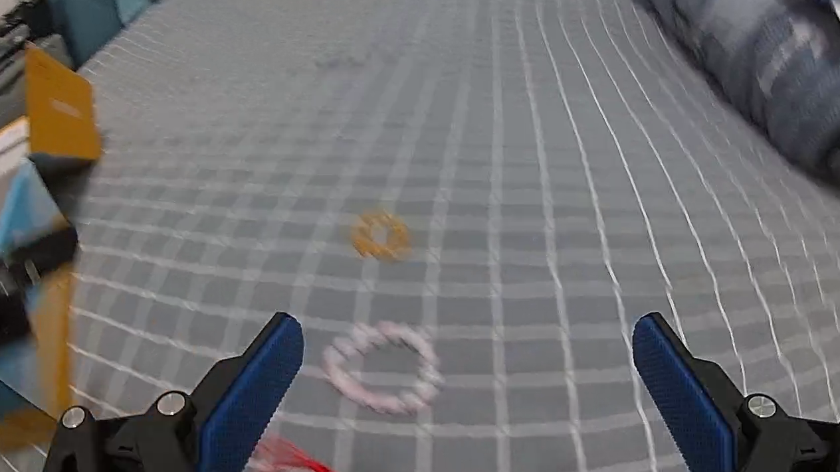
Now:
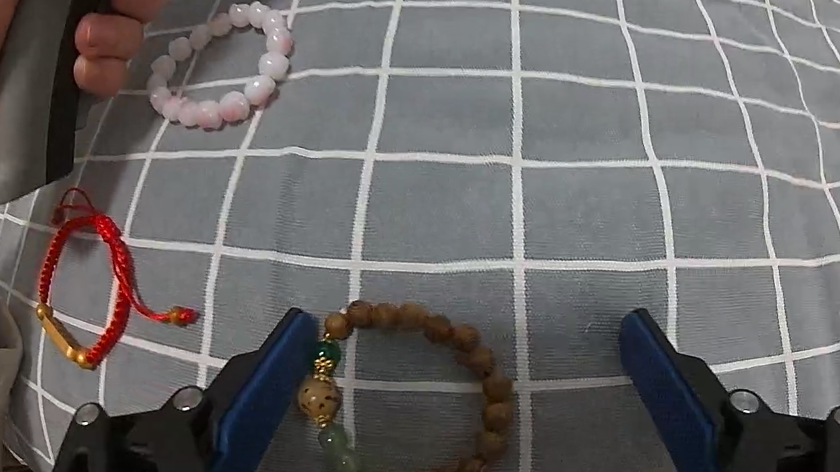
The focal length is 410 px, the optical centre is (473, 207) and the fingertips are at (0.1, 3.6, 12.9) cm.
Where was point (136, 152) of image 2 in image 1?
[334, 422]
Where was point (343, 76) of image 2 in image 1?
[476, 384]
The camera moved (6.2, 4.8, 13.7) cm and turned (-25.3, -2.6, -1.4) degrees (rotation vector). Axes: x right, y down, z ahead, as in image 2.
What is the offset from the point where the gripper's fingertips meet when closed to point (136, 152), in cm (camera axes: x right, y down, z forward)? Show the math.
Same point in image 1: (334, 422)
Lens distortion: too large to triangulate
Depth by eye: about 12.9 cm
Right of the camera: about -14.3 cm
Down from the camera: about -2.4 cm
Offset = (right, down, depth) - fingertips = (-14.3, -2.4, 12.9) - (0.1, 3.6, 12.9) = (-14.4, -6.0, 0.0) cm
Between the fingers? no
